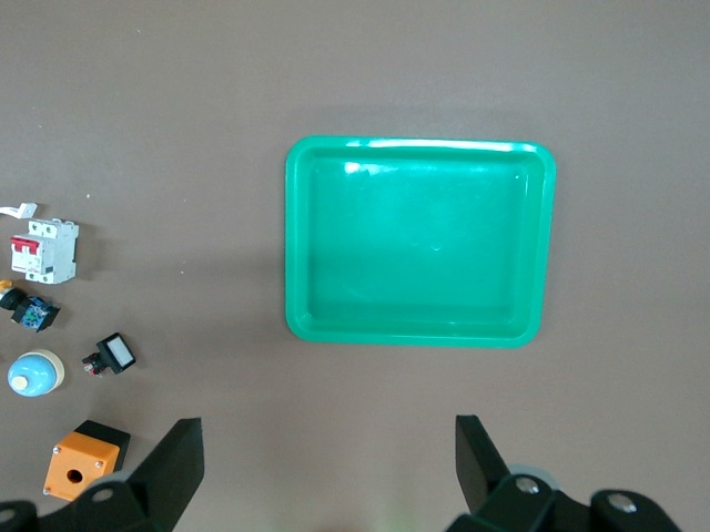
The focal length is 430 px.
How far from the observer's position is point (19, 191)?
57.2 centimetres

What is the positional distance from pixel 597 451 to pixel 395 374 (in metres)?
0.316

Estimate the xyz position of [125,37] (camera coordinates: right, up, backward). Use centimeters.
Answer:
(-29.1, 29.0, -53.4)

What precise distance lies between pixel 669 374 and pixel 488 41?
51.0cm

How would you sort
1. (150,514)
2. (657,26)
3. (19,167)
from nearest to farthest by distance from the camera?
(150,514) → (657,26) → (19,167)

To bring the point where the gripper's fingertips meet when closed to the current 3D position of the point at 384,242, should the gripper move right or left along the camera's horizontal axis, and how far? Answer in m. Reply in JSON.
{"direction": "right", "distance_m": 0.046}

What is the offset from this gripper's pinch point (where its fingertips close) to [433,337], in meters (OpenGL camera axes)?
(0.109, -0.032, -0.399)

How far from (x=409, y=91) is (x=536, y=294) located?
30.4 cm

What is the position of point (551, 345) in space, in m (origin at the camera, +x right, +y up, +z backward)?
(0.267, -0.107, -0.588)

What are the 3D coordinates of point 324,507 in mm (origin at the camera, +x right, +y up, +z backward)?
(-50, -360, -641)

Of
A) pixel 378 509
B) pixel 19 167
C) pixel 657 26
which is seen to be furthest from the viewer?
pixel 378 509

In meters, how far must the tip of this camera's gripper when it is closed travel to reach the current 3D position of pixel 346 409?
0.471

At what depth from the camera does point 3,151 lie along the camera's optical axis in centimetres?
56.3

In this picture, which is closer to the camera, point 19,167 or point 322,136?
point 322,136

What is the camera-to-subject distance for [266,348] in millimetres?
600

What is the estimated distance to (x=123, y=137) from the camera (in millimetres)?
556

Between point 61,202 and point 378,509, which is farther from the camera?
point 378,509

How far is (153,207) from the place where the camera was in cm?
57.1

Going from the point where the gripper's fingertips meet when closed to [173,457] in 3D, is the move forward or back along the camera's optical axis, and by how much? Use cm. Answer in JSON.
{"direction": "back", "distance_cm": 3.9}

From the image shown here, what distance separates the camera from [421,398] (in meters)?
0.606

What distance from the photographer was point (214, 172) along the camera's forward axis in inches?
22.07

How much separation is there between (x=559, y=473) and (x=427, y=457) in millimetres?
195

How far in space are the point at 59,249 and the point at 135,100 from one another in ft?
0.710

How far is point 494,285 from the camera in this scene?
0.576 meters

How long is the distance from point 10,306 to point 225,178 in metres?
0.335

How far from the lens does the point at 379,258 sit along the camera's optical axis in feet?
1.884

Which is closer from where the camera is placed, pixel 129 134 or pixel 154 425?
pixel 129 134
